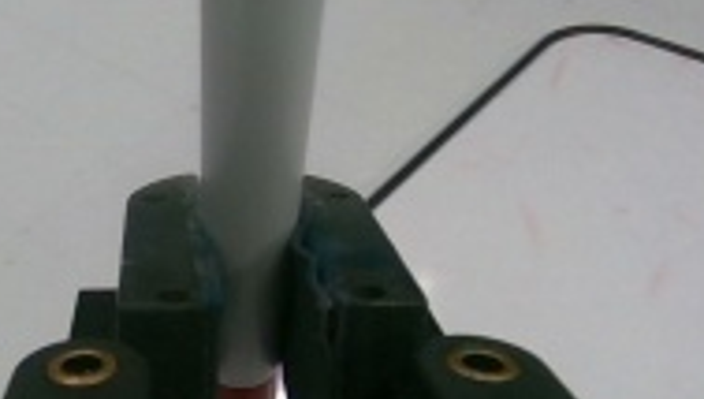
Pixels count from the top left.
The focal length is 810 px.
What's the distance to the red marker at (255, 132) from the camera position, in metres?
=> 0.087 m
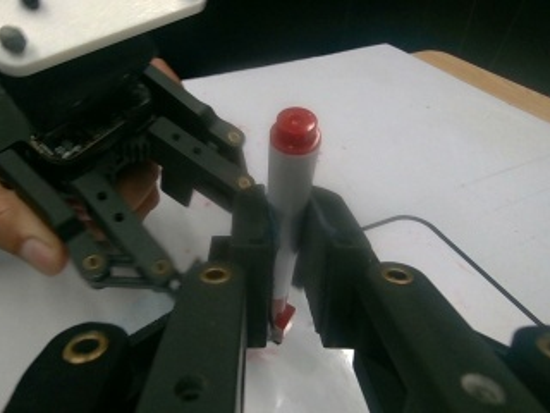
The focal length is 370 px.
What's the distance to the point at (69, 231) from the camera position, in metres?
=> 0.133 m
